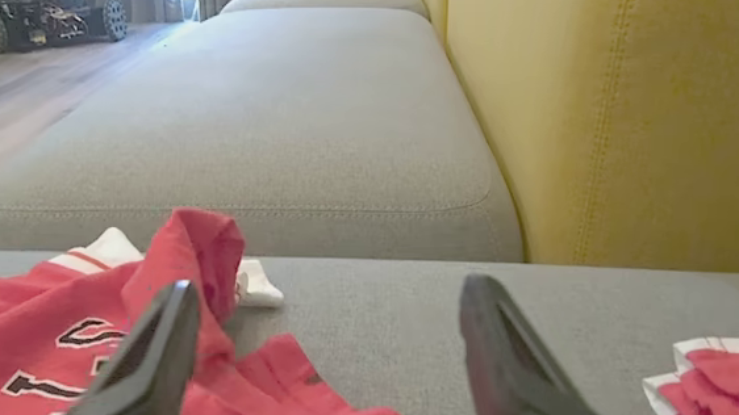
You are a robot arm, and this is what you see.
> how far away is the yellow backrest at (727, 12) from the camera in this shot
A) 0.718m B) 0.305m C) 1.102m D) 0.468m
D) 0.468m
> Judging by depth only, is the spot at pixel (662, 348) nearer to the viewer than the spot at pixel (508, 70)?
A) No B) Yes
B) Yes
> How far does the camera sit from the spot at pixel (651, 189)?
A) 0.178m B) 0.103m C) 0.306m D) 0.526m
D) 0.526m
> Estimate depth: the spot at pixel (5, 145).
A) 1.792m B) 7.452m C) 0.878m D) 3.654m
A) 1.792m
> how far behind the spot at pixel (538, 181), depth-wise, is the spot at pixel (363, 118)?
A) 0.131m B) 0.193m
A) 0.131m
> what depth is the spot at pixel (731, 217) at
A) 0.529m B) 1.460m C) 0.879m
A) 0.529m
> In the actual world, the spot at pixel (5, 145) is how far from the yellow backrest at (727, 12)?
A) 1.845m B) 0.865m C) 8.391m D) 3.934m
A) 1.845m
